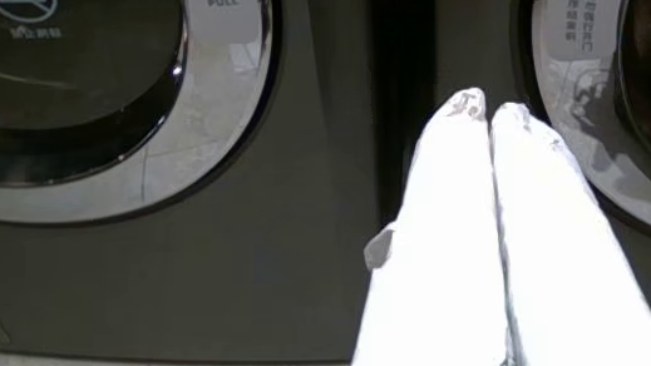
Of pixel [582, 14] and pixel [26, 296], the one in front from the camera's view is pixel [582, 14].
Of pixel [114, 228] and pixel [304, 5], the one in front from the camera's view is pixel [304, 5].
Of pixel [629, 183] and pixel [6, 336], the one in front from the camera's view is pixel [629, 183].
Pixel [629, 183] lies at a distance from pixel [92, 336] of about 67.2 cm.
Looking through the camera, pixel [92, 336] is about 103.4 cm away.
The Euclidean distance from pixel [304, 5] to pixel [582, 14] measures 21.1 cm.
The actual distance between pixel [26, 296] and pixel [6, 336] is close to 11.4 cm.
